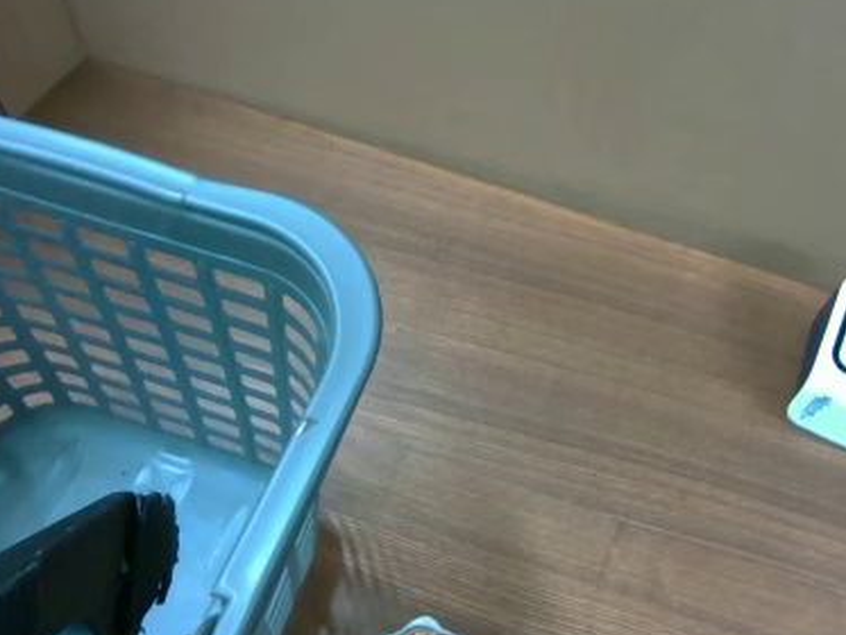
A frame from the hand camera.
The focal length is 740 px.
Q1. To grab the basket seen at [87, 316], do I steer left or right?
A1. Should be left.

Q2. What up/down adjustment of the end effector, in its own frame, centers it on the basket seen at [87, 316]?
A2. Shift 13.2 centimetres down.

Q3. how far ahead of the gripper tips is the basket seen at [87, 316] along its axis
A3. That'd be 28.8 centimetres.

